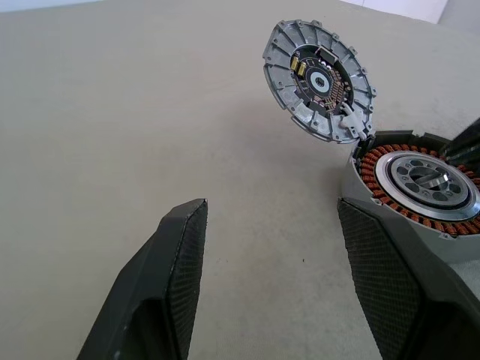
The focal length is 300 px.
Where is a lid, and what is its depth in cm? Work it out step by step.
Location: (317, 80)
Opposite edges: (287, 21), (350, 142)
Size in the image = √((350 − 287)² + (142 − 21)²) = 136 px
Real size ≈ 8.9 cm
Distance = focal length × real size / size in the image = 300 × 8.9 / 136 = 19.6 cm
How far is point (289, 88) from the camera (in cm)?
17.8
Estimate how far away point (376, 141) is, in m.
0.202
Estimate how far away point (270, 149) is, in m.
0.226
